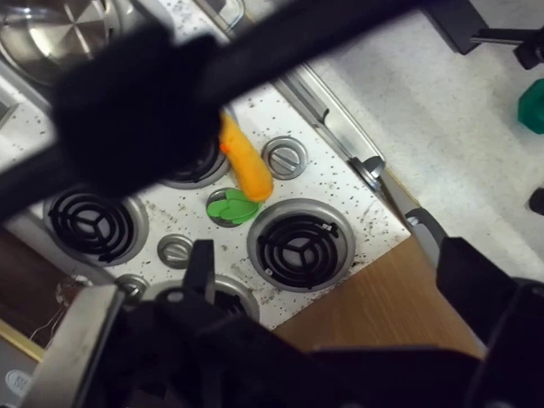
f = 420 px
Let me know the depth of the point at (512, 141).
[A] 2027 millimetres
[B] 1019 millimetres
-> [B] 1019 millimetres
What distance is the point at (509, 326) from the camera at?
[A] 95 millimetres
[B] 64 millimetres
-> [A] 95 millimetres
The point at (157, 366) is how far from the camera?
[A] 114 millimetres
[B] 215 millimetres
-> [A] 114 millimetres
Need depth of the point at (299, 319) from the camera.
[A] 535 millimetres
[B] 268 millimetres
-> [A] 535 millimetres
